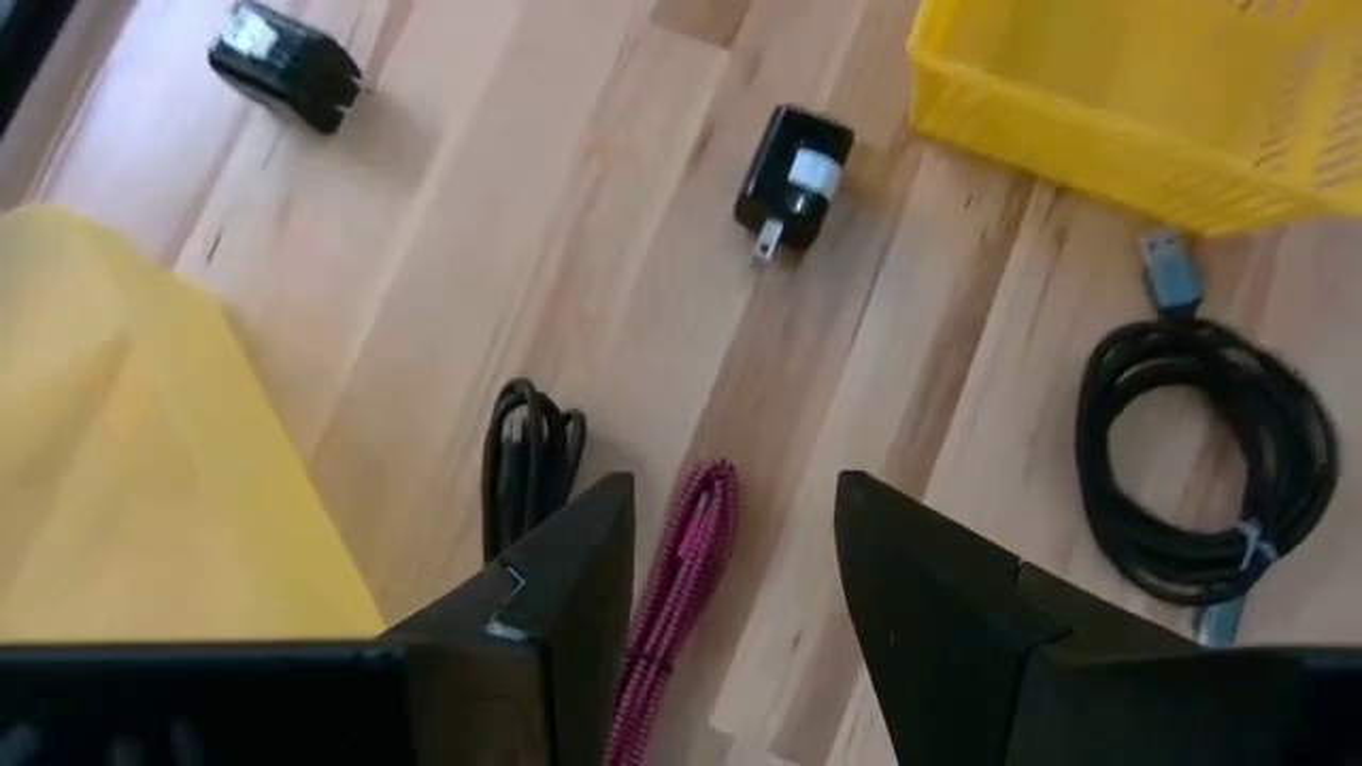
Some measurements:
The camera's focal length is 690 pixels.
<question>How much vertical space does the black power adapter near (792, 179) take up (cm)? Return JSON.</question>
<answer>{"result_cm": 3.2}</answer>
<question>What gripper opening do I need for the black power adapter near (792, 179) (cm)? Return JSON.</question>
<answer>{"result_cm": 3.2}</answer>
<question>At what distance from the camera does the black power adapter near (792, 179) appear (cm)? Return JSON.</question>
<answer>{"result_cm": 24.5}</answer>
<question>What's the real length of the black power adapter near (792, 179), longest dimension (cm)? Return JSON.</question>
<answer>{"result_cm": 5.6}</answer>
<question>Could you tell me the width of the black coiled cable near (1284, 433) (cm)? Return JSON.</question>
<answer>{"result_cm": 9.5}</answer>
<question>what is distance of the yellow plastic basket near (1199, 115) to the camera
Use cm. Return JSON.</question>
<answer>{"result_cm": 27.6}</answer>
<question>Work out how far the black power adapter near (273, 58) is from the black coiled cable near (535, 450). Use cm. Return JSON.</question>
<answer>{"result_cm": 18.1}</answer>
